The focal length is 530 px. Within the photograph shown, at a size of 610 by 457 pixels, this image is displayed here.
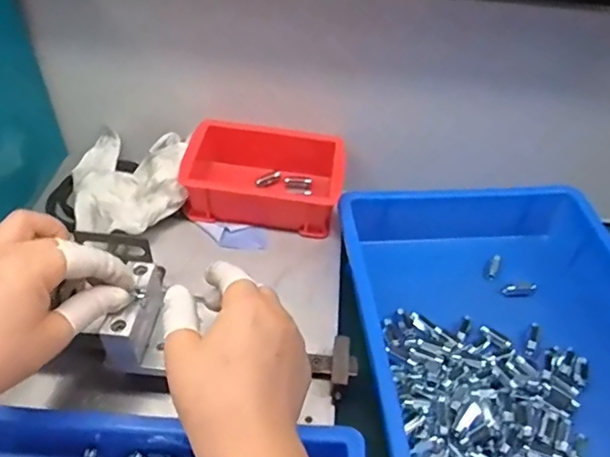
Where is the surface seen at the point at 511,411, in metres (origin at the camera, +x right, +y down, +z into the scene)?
(0.159, 0.141, 0.404)

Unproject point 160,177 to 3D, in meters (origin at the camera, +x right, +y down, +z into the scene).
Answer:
(-0.136, -0.048, 0.493)

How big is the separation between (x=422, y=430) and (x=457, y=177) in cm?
31.4

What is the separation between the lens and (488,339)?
459 mm

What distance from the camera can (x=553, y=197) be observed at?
1.719ft

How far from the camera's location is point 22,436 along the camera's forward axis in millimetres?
382

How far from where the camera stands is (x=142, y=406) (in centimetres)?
38.8

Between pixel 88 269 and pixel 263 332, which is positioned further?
pixel 88 269

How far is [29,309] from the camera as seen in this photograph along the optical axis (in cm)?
29.0

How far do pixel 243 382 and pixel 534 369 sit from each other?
0.277m

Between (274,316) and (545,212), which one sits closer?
(274,316)

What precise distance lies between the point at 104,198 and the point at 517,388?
399 millimetres

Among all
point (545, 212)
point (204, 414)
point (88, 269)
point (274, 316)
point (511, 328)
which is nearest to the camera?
point (204, 414)

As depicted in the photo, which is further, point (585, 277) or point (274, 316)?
point (585, 277)

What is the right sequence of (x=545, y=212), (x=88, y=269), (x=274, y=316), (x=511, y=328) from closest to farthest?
(x=274, y=316) < (x=88, y=269) < (x=511, y=328) < (x=545, y=212)

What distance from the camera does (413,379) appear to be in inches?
16.54

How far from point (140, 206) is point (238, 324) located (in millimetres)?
256

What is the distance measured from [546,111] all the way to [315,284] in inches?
12.19

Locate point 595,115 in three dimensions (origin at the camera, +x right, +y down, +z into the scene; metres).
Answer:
(0.296, -0.115, 0.535)

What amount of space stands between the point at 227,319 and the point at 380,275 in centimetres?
26.7

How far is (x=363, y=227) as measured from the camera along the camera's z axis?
52.3 centimetres

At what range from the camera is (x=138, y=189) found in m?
0.508

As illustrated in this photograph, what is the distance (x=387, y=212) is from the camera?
0.518m
